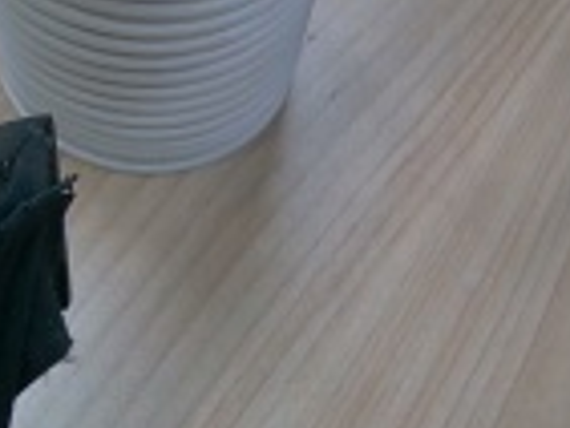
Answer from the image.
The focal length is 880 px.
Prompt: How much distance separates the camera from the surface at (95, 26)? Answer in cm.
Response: 15.3 cm

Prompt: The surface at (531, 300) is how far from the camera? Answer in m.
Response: 0.202 m

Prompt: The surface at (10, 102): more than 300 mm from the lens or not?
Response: nope

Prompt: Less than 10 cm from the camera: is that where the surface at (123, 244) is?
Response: nope

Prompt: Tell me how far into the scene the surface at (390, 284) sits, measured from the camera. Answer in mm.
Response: 199 mm

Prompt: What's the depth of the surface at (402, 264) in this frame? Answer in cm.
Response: 20.1 cm

